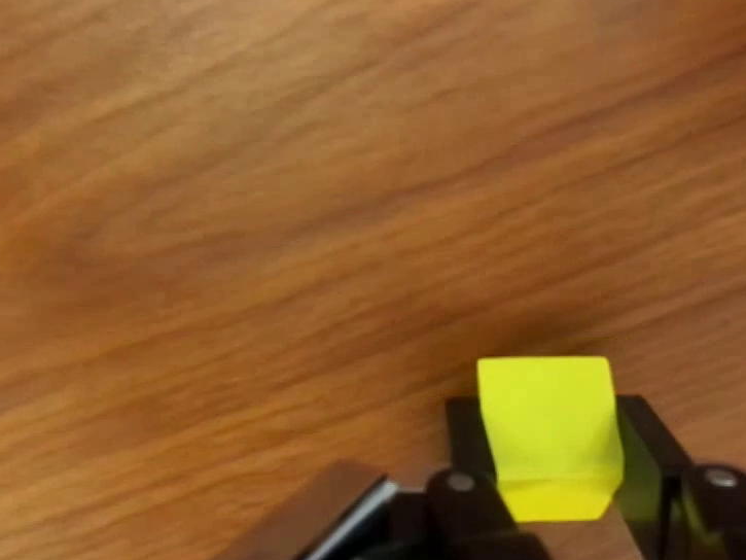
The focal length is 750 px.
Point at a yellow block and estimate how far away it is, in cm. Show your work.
Position in the image: (553, 426)
Opposite edges: (542, 356), (563, 522)
Apparent size = √((563 − 542)² + (522 − 356)²) = 167 px
Physical size ≈ 3.6 cm
Depth = focal length × physical size ÷ apparent size = 750 × 3.6 ÷ 167 = 16.2 cm
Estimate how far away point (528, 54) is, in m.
0.160
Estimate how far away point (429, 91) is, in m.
0.162
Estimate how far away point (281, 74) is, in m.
0.162
